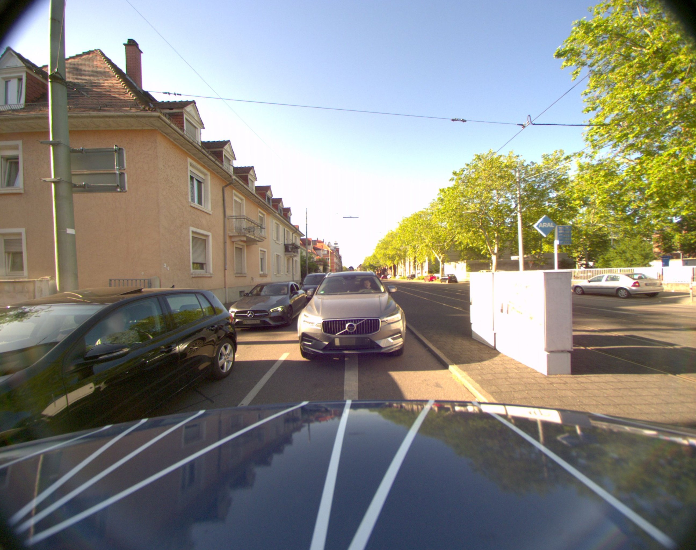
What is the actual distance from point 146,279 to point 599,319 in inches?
611

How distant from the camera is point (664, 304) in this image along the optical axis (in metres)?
11.8

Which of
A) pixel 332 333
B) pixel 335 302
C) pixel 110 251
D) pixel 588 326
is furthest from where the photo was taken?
pixel 110 251

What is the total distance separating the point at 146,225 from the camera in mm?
9197

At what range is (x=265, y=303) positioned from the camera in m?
7.78

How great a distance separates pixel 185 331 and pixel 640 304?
711 inches

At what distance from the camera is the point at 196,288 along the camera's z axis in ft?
37.7

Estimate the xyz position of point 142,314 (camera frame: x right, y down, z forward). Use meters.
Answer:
(-2.33, 0.41, 2.74)

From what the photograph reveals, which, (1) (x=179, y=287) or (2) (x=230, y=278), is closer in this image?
(1) (x=179, y=287)

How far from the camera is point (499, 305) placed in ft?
13.7

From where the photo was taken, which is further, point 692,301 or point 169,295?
point 692,301

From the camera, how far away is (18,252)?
9449 mm

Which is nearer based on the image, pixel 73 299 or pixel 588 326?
pixel 73 299

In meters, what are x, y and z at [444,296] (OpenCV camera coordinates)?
(6.05, 1.21, 15.56)

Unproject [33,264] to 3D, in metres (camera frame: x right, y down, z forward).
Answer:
(-11.94, -0.50, 9.25)

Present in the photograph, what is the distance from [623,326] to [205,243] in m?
16.1

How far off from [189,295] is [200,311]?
8.78 meters

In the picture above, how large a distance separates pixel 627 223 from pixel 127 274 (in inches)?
2368

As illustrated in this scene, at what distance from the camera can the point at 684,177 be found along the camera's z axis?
1058cm

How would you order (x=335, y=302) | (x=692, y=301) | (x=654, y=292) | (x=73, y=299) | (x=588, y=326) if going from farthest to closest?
(x=654, y=292) > (x=692, y=301) > (x=588, y=326) > (x=73, y=299) > (x=335, y=302)

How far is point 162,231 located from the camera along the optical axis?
944cm

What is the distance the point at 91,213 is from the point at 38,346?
948 cm

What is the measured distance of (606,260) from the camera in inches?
974
